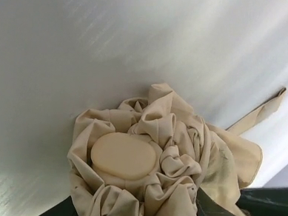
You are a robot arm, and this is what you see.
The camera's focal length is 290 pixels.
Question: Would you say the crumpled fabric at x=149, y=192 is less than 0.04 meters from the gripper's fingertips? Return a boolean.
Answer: False

